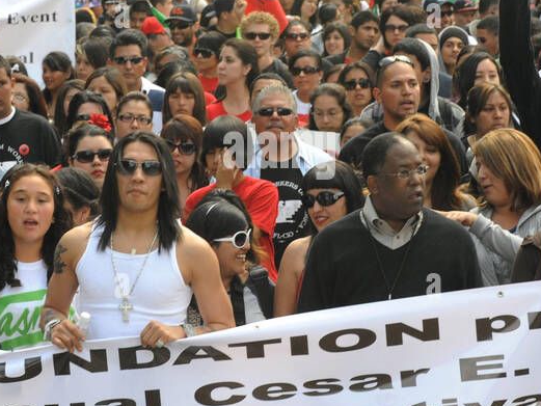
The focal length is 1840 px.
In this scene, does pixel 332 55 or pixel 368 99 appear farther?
pixel 332 55

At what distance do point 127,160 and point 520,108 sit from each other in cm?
226

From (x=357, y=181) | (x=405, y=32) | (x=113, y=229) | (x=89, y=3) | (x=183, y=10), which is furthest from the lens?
(x=89, y=3)

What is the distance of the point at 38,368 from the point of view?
5477 mm

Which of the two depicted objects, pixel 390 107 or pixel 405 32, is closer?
pixel 390 107

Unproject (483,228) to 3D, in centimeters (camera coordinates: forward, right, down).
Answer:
(645, 75, 9)

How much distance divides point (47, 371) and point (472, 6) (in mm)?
9285

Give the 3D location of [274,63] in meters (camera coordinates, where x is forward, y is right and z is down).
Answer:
(10.95, 0.02, -0.83)

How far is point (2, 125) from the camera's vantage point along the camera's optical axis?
364 inches

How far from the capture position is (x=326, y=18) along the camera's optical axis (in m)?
13.8

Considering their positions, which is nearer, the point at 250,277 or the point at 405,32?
the point at 250,277

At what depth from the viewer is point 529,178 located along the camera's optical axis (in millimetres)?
6593

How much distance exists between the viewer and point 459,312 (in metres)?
5.53

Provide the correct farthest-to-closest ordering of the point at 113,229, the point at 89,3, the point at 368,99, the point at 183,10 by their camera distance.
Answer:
the point at 89,3 > the point at 183,10 > the point at 368,99 > the point at 113,229

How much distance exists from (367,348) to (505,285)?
1.99ft

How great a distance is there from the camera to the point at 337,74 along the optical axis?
10.6m

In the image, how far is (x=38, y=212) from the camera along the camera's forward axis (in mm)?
6547

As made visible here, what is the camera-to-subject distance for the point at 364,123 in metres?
8.79

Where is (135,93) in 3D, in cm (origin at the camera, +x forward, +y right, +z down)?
(869, -64, -51)

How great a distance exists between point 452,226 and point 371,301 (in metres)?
0.36

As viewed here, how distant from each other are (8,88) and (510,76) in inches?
113

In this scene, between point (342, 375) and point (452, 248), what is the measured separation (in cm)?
56

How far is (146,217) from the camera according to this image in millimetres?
6053
